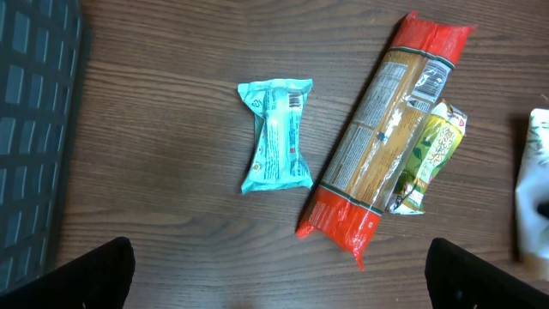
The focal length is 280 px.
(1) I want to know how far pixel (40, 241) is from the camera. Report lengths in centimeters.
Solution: Approximately 27.4cm
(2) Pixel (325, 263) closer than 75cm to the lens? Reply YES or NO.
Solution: YES
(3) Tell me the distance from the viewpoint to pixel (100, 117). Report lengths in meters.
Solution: Approximately 0.312m
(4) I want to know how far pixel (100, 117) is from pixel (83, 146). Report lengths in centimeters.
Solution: Approximately 3.8cm
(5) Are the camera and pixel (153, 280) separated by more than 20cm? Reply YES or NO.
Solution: YES
